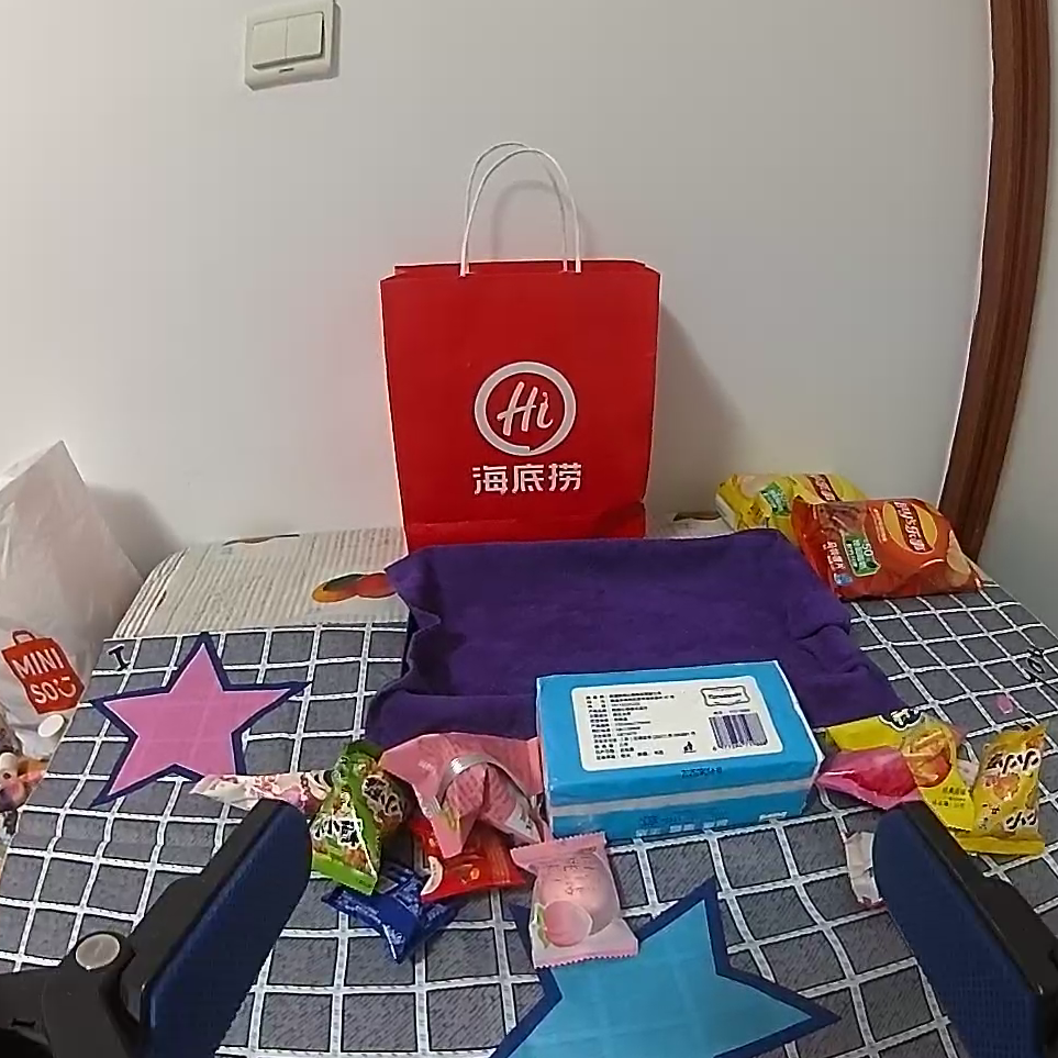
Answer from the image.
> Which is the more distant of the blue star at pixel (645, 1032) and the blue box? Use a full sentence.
Of the blue star at pixel (645, 1032) and the blue box, the more remote from the camera is the blue box.
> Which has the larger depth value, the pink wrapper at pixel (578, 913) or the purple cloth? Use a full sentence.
In this photo, of the pink wrapper at pixel (578, 913) and the purple cloth, the more distant one is the purple cloth.
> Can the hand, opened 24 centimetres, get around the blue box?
Yes.
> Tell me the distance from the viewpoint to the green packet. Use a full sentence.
In this image, the depth of the green packet is roughly 33.0 centimetres.
